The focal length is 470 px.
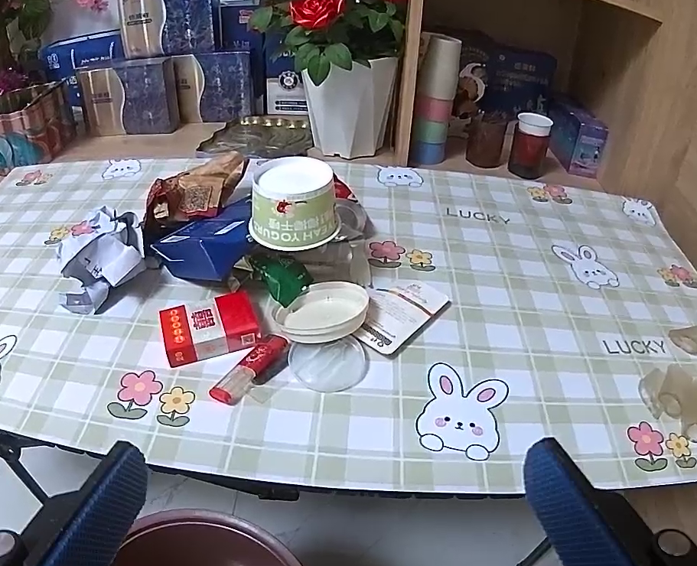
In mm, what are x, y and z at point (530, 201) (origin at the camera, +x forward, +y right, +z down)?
(687, 281, -129)

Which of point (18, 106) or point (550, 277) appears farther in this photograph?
point (18, 106)

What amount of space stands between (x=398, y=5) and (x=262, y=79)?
39.0cm

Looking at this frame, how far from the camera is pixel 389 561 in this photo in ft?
2.310

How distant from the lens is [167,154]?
835 millimetres

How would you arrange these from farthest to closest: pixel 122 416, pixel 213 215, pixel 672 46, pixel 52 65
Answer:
pixel 52 65 → pixel 672 46 → pixel 213 215 → pixel 122 416

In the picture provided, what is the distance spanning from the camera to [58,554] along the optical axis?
0.060m

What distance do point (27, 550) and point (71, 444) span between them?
0.326m

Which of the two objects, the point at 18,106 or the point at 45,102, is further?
the point at 18,106

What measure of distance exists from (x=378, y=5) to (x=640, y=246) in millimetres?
550

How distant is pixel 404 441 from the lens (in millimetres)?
353

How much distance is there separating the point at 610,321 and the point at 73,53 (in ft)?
3.980

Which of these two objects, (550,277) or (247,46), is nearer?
(550,277)

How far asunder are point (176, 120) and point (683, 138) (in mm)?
1017

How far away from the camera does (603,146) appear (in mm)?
811

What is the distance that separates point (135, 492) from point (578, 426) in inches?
14.99

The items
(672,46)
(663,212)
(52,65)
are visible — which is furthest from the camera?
(52,65)

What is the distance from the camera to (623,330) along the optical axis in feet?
1.536

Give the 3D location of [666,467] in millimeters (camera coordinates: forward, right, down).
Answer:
(328, 286, 159)

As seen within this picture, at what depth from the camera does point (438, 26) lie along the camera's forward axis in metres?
0.912

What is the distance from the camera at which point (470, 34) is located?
0.865 metres

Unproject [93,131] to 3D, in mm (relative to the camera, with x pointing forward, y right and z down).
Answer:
(933, -580, -359)

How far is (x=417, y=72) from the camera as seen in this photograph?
0.733 metres
